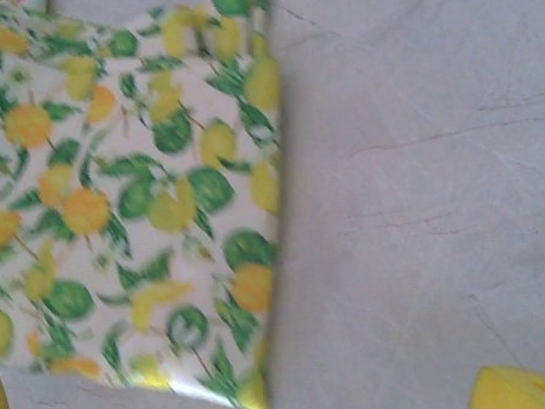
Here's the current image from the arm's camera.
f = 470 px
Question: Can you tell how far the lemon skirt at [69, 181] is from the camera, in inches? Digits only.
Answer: 8.3

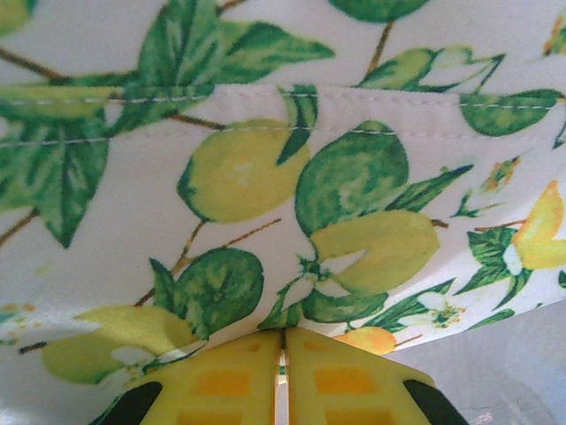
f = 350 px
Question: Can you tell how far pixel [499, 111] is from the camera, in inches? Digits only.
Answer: 2.8

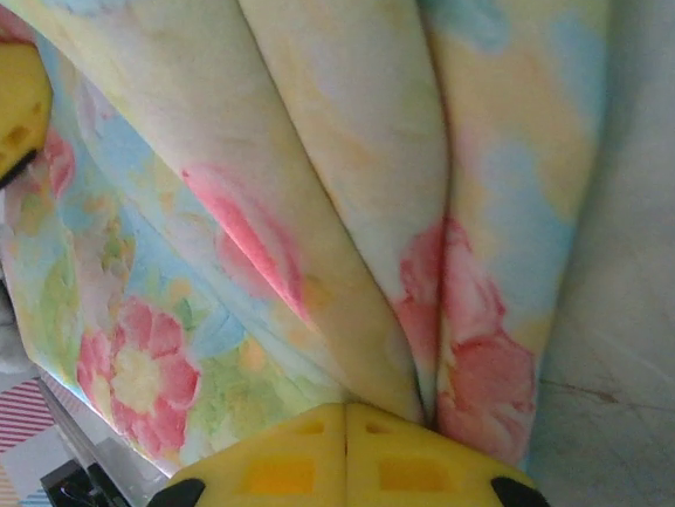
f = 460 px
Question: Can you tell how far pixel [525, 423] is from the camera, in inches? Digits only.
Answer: 2.9

